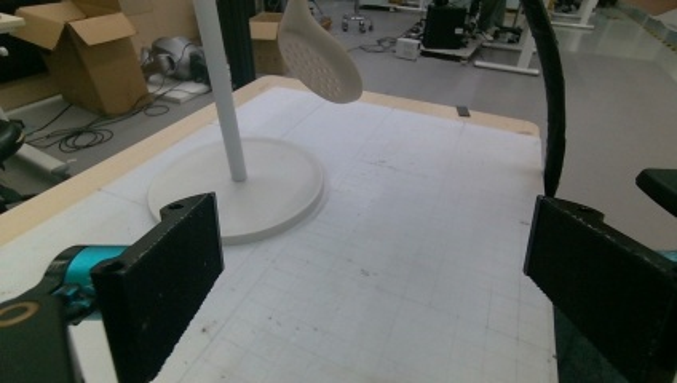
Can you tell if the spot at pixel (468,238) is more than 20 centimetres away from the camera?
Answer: Yes
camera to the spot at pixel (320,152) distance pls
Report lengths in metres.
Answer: Approximately 0.507 metres.
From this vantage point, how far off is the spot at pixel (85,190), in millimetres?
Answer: The spot at pixel (85,190) sits about 425 millimetres away.
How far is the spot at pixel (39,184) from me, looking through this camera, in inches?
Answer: That's 58.1 inches.
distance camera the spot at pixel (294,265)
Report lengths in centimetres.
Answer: About 33.4 centimetres.
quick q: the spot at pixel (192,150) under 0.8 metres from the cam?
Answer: Yes
